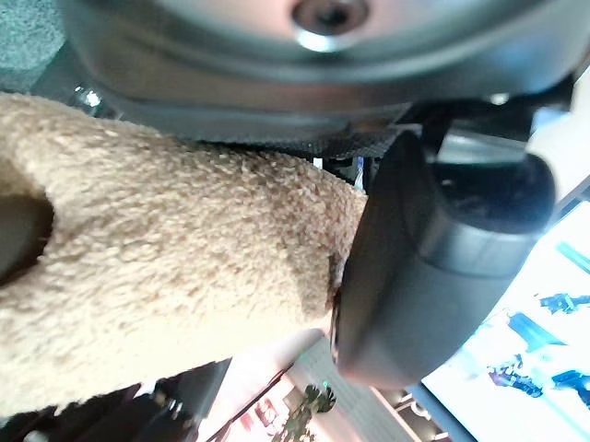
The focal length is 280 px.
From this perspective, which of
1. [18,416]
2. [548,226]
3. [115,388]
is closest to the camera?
[548,226]

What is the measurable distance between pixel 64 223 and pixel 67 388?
0.039 metres

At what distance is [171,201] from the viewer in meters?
0.071

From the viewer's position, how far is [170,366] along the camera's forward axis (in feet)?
0.247

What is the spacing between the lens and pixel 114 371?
7.0 centimetres

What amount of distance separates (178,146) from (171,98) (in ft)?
0.064

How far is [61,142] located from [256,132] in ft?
0.141

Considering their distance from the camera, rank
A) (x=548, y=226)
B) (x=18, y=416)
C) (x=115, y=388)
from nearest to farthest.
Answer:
(x=548, y=226) → (x=115, y=388) → (x=18, y=416)

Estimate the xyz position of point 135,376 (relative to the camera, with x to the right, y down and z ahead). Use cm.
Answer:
(-4.5, 3.8, 7.3)

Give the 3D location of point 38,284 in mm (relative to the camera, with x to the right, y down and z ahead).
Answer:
(-56, 11, 57)

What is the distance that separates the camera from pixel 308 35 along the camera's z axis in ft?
0.149

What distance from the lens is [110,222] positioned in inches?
2.55

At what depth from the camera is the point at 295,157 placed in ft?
0.263

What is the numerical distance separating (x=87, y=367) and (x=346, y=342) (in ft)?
0.208

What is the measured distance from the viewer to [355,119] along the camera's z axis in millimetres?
56

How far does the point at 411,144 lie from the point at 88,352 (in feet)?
0.279

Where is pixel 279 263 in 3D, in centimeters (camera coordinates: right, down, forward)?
(-0.8, 0.9, 7.9)

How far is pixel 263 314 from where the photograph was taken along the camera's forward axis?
0.079 metres

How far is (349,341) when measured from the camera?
0.077 m

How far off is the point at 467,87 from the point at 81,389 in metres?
0.105

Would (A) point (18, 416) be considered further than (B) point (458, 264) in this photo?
Yes

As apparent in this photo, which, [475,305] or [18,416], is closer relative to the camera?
[475,305]

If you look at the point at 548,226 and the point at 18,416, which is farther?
the point at 18,416
